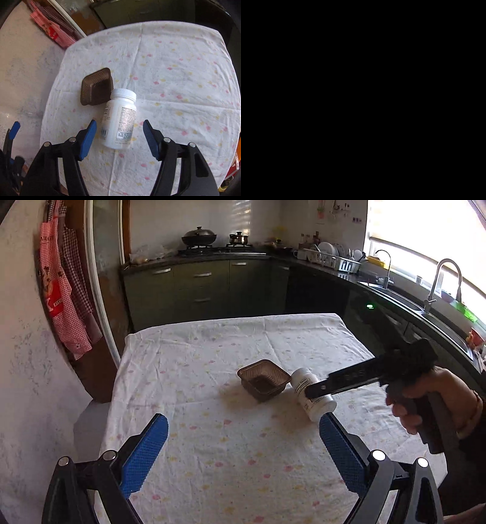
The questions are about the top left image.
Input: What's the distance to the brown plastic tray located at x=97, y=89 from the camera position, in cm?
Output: 19.7 centimetres
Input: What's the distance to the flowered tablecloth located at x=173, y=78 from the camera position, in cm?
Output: 14.2 centimetres
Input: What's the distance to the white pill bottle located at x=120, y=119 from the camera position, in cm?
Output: 11.1 centimetres
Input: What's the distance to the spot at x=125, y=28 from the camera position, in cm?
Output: 22.0 centimetres
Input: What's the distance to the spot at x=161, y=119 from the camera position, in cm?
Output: 13.0 centimetres
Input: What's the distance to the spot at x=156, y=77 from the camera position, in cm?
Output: 15.5 centimetres
